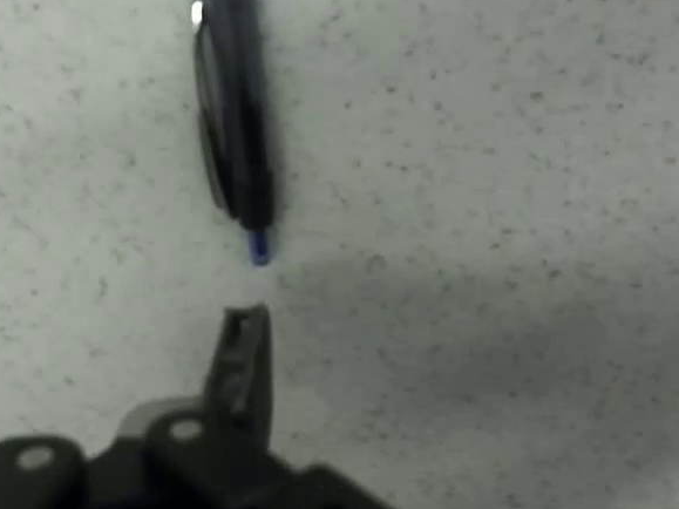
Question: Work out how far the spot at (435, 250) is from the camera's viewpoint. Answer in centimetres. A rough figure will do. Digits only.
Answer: 20

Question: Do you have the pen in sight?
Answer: Yes.

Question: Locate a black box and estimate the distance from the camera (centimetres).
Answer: No black box in this image.

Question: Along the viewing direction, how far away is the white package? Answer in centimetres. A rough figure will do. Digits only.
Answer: No white package in view.

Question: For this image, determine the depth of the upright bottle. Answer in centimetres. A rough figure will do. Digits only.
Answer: No upright bottle in this image.

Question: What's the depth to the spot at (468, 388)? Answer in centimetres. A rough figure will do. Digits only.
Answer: 22

